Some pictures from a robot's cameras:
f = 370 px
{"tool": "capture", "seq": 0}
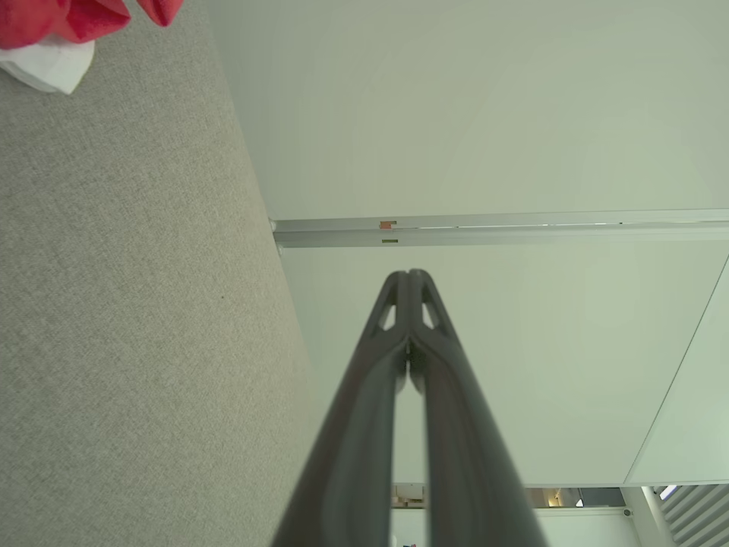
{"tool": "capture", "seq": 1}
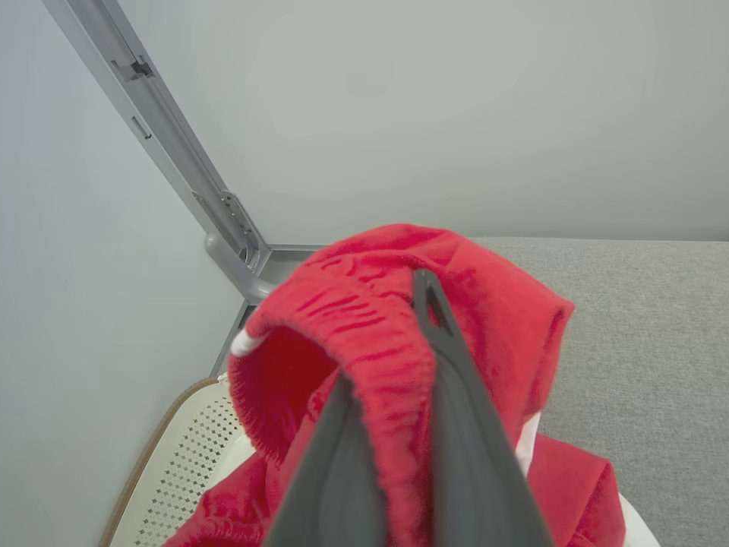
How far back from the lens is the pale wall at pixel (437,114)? 53.4 cm.
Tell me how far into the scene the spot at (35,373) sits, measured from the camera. 41.7 cm.
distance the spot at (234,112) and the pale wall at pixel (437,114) 33.4 cm.
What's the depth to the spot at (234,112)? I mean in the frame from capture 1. 61.6 cm.
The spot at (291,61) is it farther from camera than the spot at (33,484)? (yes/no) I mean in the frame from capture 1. Yes.
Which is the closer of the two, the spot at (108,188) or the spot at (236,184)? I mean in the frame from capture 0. The spot at (108,188).
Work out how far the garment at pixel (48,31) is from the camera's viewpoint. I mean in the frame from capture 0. 13.8 cm.
